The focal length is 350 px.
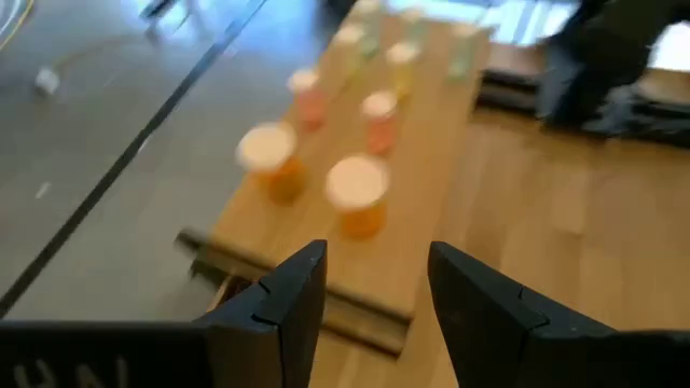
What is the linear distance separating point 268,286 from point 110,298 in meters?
1.518

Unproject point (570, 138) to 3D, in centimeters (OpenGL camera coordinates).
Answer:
(35.2, 9.3, -54.5)

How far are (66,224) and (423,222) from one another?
1703mm

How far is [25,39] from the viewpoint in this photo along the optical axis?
2269 mm

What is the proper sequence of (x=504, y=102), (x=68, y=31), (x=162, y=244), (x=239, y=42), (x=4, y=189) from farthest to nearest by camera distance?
(x=68, y=31) → (x=239, y=42) → (x=4, y=189) → (x=162, y=244) → (x=504, y=102)

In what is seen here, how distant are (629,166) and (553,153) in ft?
0.346

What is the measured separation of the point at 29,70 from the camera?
2.082 m

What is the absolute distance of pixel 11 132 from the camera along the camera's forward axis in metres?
1.796

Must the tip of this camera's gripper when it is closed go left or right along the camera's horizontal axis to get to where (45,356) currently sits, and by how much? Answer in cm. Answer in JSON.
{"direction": "left", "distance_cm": 4.1}

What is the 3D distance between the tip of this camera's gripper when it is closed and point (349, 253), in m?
0.206

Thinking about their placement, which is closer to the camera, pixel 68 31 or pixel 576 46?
pixel 576 46

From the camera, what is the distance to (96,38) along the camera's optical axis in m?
2.224

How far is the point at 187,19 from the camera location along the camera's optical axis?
2.290 m

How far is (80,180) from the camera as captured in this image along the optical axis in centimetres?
158.9

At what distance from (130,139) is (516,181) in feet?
5.926

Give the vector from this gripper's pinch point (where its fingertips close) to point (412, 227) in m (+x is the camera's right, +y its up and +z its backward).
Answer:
(0.050, -0.009, -0.214)

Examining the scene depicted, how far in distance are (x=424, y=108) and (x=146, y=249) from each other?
135.1 cm

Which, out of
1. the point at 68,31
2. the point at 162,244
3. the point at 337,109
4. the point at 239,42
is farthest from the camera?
the point at 68,31

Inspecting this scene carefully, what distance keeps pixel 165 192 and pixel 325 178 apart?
4.591ft

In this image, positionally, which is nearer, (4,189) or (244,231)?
(244,231)

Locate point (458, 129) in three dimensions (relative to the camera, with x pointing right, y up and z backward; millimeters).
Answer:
(123, 75, -384)

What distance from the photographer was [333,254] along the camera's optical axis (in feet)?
1.028

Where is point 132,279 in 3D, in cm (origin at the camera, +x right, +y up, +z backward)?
(-81.4, -31.0, -130.7)

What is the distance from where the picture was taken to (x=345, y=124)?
40.0 centimetres

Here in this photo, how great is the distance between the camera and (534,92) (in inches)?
22.85

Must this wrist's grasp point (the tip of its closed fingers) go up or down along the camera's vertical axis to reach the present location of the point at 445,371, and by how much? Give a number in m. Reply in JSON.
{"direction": "down", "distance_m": 0.173}

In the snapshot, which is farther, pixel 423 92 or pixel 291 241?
pixel 423 92
